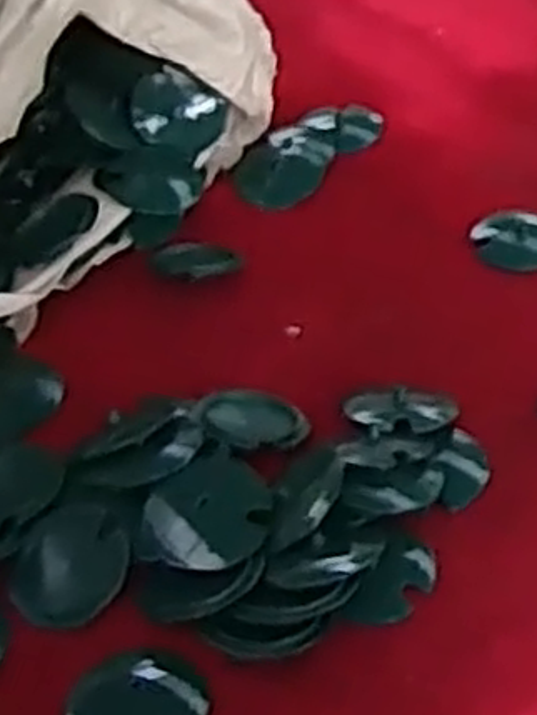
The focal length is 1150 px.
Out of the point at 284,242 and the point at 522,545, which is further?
the point at 284,242

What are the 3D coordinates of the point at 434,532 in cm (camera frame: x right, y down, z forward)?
(10.0, 10.6, 68.4)

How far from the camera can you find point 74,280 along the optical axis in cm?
89.4

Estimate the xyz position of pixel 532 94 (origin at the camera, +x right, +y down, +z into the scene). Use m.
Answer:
(0.239, -0.236, 1.045)

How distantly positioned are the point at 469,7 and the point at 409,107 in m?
0.228

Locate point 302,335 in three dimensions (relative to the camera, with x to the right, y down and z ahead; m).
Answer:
(0.026, -0.015, 0.850)

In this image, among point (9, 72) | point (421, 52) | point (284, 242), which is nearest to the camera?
point (9, 72)

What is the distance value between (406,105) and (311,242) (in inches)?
8.38

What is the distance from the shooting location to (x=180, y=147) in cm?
99.4

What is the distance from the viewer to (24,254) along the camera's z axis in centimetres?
88.9

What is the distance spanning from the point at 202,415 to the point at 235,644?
0.171 metres

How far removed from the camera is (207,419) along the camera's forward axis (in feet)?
2.451

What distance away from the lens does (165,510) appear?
2.379ft

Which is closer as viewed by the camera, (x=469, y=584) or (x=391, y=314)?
(x=469, y=584)

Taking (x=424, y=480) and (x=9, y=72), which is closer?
(x=424, y=480)

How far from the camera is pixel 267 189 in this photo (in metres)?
1.001

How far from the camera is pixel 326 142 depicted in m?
1.039

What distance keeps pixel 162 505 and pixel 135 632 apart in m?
0.095

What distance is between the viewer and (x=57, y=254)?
35.20 inches

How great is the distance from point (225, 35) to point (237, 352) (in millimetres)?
280

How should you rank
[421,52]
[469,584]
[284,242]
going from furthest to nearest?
[421,52] > [284,242] > [469,584]

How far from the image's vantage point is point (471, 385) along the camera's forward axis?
31.17 inches

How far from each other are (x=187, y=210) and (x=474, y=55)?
0.326 meters
